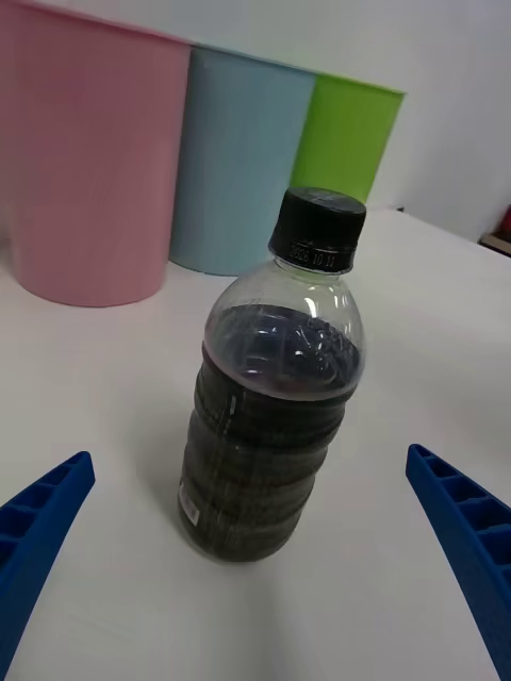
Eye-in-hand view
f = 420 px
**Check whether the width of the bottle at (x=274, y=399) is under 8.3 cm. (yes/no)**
yes

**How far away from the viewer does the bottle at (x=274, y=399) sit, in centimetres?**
15.4 cm

